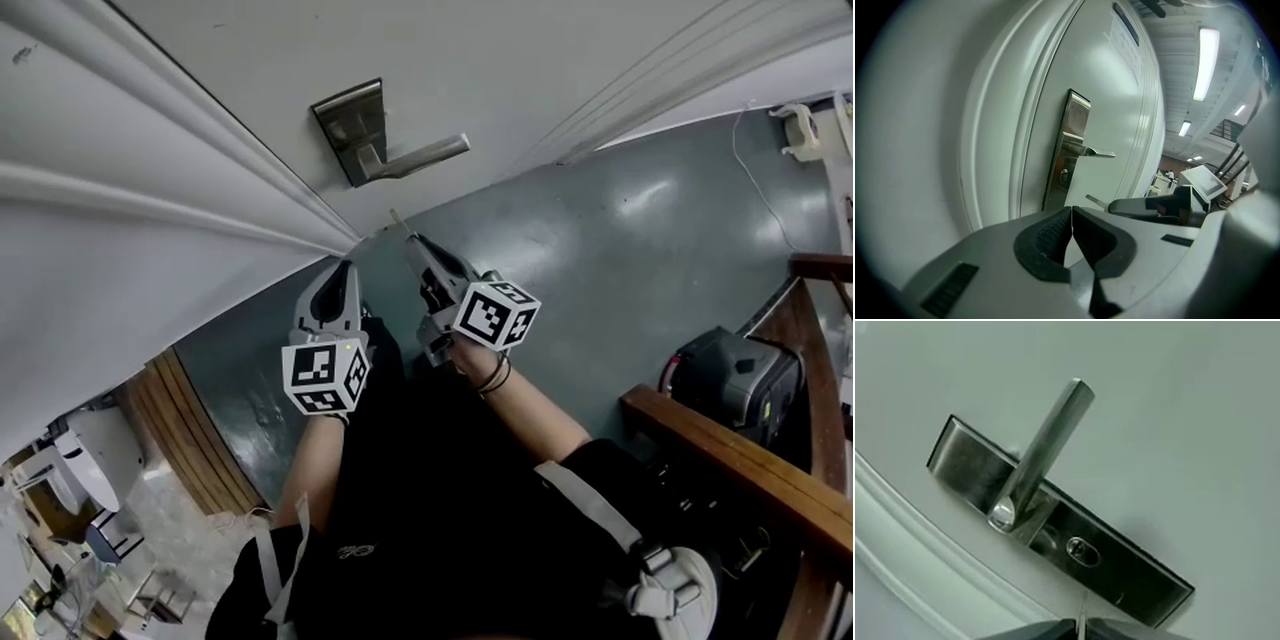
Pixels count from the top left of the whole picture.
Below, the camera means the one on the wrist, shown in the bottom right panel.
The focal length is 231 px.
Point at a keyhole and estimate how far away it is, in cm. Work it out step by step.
Location: (1083, 553)
Edges: (1067, 540), (1097, 563)
Size in the image = sqrt((1097 - 1067)^2 + (563 - 540)^2) = 38 px
True size: about 4.0 cm
Distance from the camera = focal length * true size / size in the image = 231 * 4.0 / 38 = 24.3 cm
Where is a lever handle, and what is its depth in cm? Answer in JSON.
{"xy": [1050, 456], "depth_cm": 16.9}
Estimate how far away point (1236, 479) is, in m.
0.21
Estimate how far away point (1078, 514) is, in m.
0.23
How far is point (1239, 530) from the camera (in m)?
0.22
